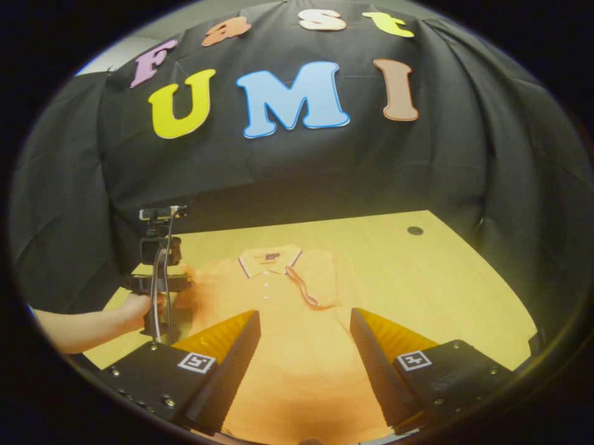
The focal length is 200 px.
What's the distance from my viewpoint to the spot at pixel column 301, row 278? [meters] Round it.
Estimated at 0.41 m.
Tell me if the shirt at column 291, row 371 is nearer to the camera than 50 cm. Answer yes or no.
Yes
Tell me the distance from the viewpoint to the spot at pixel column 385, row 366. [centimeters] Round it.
It's about 6 cm away.
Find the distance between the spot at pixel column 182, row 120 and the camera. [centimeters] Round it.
The depth is 53 cm.
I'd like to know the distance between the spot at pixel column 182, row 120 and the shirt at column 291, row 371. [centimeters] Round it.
My estimate is 85 cm.
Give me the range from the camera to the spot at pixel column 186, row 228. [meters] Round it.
Around 0.73 m.
